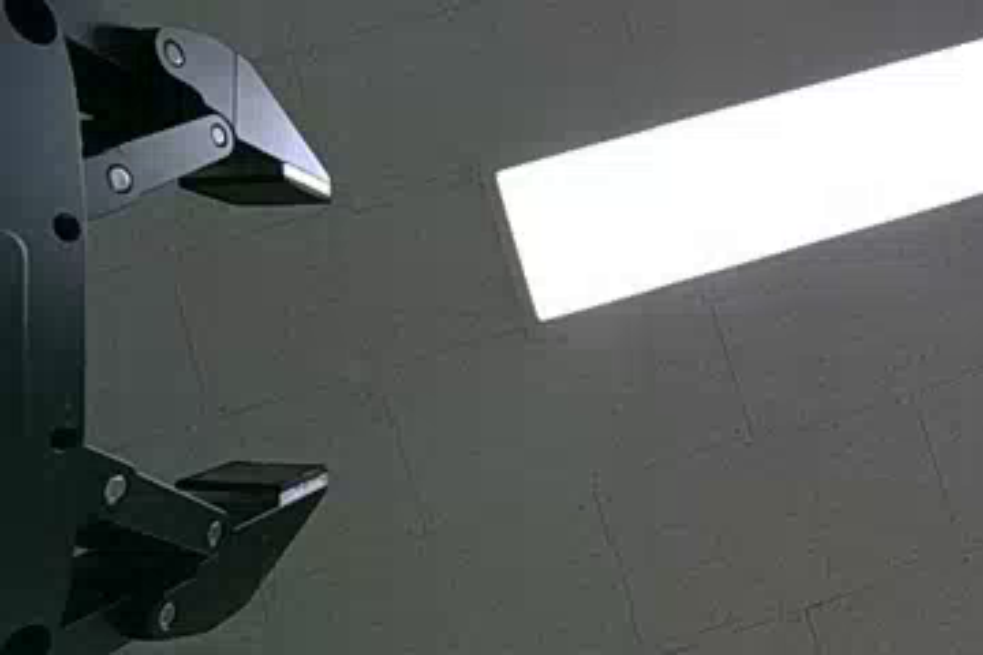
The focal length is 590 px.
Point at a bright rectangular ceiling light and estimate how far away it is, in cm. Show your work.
Position in the image: (648, 211)
Edge pixels: (813, 84), (855, 231)
Apparent size = √((855 − 813)² + (231 − 84)²) = 153 px
Real size ≈ 28.2 cm
Depth = focal length × real size ÷ apparent size = 590 × 28.2 ÷ 153 = 108.7 cm
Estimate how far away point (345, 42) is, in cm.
104.4
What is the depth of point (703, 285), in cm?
104.1
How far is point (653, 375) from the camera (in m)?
1.028
